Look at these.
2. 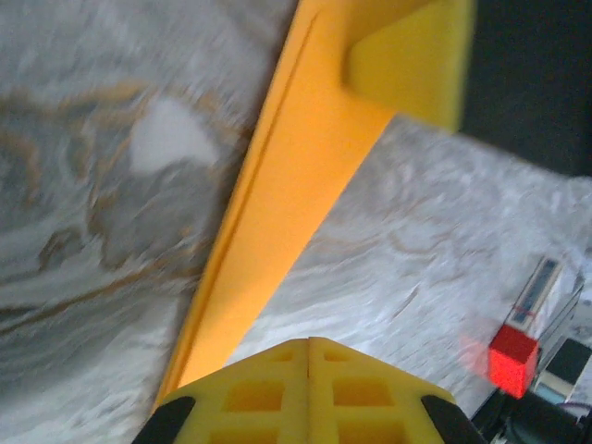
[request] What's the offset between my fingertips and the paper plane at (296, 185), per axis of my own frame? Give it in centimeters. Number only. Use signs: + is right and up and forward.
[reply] (-0.3, +3.3, +3.9)
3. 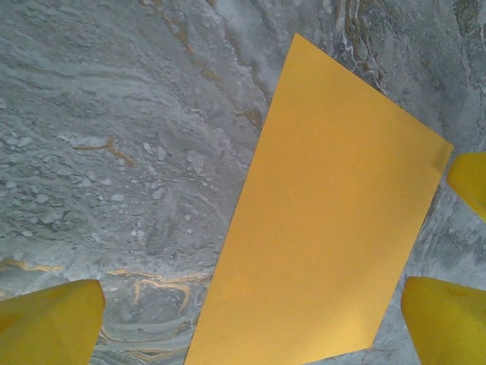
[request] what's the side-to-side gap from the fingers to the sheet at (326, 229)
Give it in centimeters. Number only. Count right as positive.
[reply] +4.8
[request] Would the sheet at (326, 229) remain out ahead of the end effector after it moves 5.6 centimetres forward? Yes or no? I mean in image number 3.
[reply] Yes
